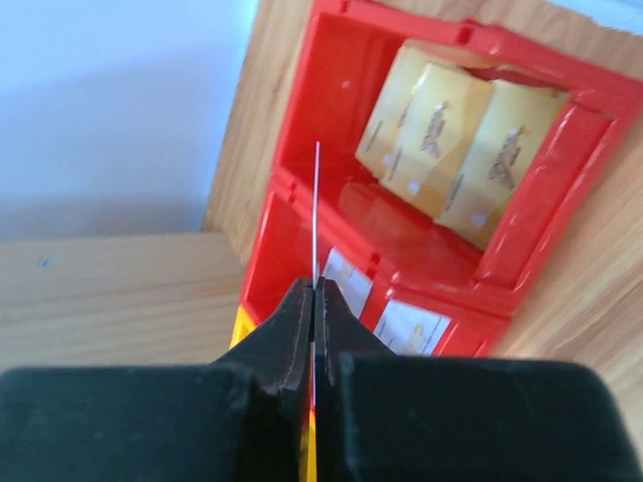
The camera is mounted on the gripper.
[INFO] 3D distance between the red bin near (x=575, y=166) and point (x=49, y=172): 54.2 centimeters
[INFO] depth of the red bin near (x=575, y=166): 18.8 centimeters
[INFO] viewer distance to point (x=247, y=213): 51.5 centimeters
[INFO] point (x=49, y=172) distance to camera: 50.6 centimeters
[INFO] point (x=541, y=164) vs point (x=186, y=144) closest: point (x=541, y=164)
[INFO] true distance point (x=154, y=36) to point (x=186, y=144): 13.8 centimeters
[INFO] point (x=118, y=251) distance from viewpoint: 47.5 centimeters
